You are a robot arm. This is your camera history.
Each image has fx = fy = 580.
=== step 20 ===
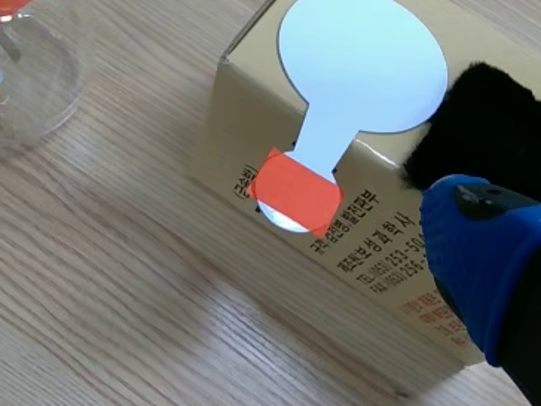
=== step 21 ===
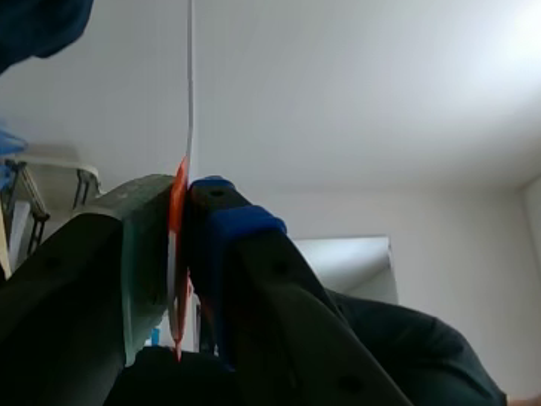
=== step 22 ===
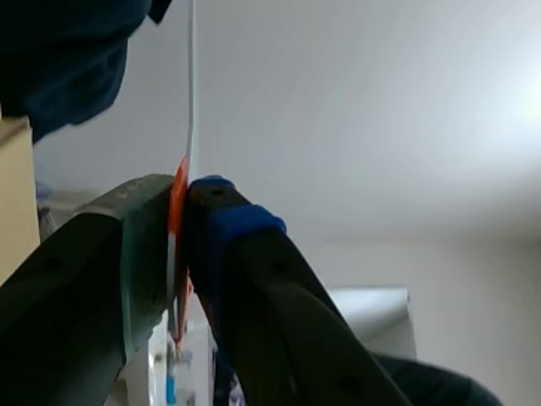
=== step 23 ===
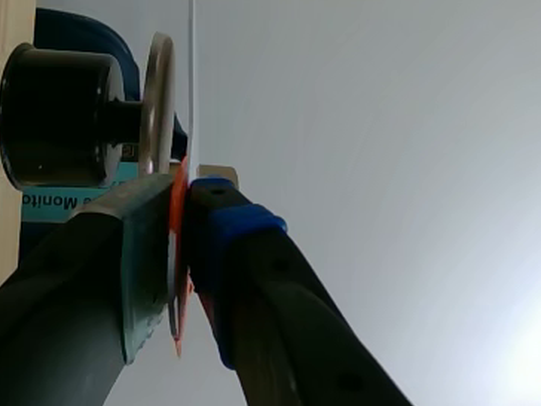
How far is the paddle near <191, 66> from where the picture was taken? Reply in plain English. Depth: 39.9 inches.
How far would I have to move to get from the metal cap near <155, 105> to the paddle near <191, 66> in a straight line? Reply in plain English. Estimated: 35.5 inches.
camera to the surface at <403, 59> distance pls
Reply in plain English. The camera is 41.1 inches from the surface at <403, 59>.
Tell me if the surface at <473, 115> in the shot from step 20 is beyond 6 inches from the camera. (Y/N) Y.
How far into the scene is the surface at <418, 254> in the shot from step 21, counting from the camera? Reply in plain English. I'd say 99.2 inches.
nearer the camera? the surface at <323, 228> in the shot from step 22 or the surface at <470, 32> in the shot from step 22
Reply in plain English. It looks like the surface at <470, 32> in the shot from step 22 is nearer.
